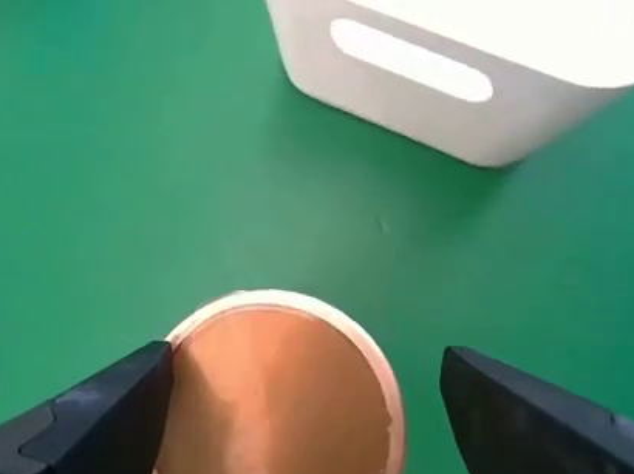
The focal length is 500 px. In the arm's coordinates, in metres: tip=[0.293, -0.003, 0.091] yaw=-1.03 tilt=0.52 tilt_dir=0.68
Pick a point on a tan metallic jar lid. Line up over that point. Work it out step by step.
Tan metallic jar lid: pixel (277, 417)
Where the gripper would land: (294, 370)
Error right in the picture: about -0.005 m
Error up in the picture: about -0.010 m
Picture right, in the arm's axes = (cos(yaw), sin(yaw)) = (cos(-1.03), sin(-1.03)) = (0.515, -0.857)
Picture up, in the arm's axes = (-sin(yaw), cos(yaw)) = (0.857, 0.515)
Move = error right * picture right + error up * picture up = -0.005 * (0.515, -0.857) + (-0.010) * (0.857, 0.515) = (-0.011, -0.001) m
Goal = tip + move = (0.293, -0.003) + (-0.011, -0.001) = (0.282, -0.004) m
Length of the move = sqrt((-0.011)^2 + (-0.001)^2) = 0.011 m
Lined up to begin with (within 0.02 m)? 0.011 < 0.02, so yes
